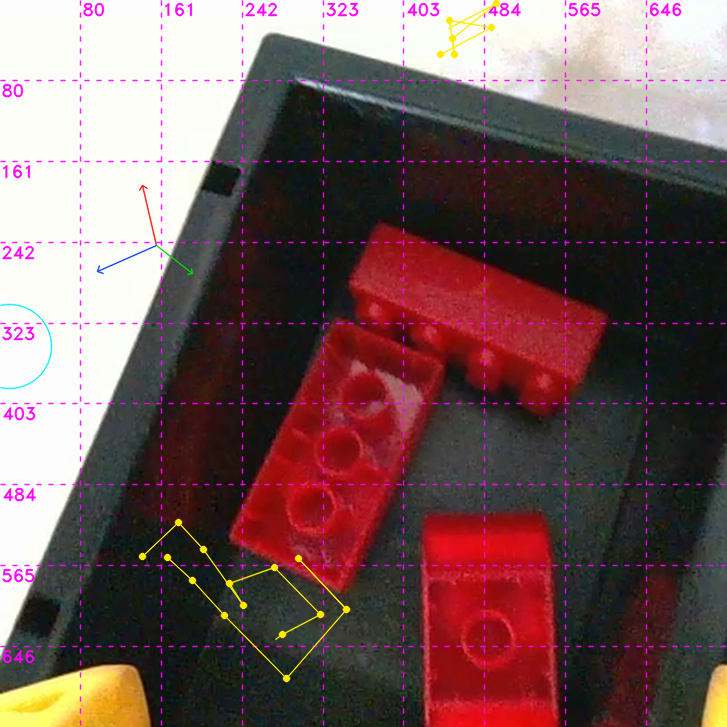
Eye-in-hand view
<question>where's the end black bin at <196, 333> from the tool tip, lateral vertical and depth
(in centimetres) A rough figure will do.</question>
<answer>4 left, 3 up, 7 forward</answer>
